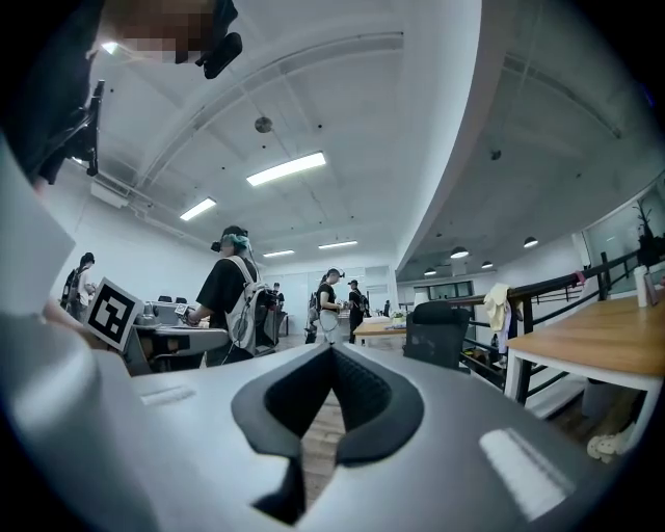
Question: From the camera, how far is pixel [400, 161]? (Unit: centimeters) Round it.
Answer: It's 252 centimeters away.

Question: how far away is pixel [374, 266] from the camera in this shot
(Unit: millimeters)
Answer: 5542 millimeters from the camera.

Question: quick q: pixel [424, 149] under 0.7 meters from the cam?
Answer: No.

